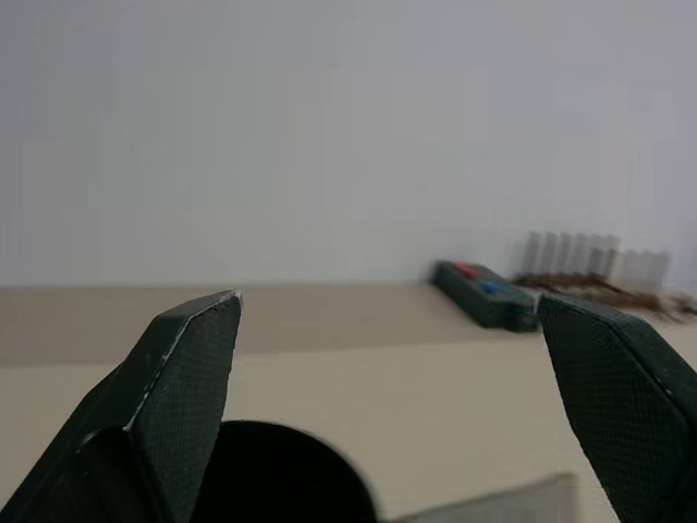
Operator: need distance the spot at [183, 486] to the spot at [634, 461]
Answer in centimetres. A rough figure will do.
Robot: Roughly 7 cm.
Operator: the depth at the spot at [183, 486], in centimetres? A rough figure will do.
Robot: It's roughly 7 cm from the lens.
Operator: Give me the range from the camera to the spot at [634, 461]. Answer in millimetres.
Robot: Roughly 68 mm.
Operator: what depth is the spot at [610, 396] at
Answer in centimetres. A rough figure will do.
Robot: Looks like 7 cm.
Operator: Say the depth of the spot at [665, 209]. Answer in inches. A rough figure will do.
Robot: It's roughly 33 in from the lens.
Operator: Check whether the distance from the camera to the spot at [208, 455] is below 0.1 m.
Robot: yes
